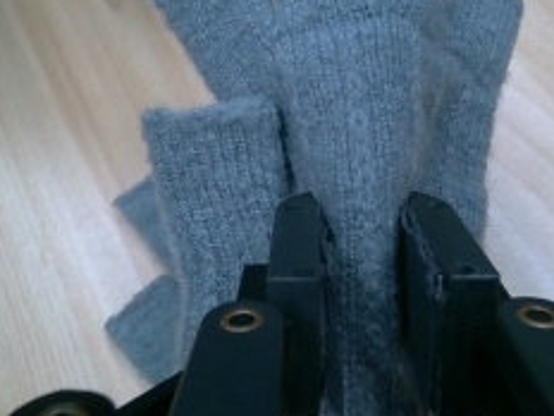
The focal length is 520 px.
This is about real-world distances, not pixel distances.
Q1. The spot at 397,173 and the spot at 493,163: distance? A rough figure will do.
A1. 12cm

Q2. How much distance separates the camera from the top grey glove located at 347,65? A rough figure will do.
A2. 10cm

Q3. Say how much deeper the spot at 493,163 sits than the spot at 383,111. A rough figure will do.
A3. 10cm

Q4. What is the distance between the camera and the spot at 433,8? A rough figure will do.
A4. 12cm

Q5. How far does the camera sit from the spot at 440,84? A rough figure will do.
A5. 13cm

